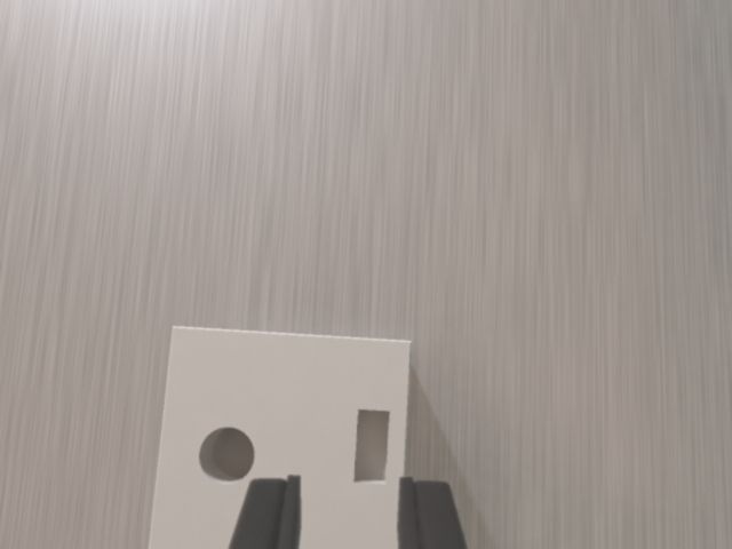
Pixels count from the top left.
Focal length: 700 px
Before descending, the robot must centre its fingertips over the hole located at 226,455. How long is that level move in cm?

3.9 centimeters.

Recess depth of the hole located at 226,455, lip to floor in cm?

1.8 centimeters.

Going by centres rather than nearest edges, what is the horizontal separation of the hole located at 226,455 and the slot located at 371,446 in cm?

4.3 centimeters.

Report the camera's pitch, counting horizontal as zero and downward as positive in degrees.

80 deg.

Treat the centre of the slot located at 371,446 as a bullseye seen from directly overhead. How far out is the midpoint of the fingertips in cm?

0.3 centimeters.

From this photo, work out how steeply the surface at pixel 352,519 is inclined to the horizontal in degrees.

0 deg.

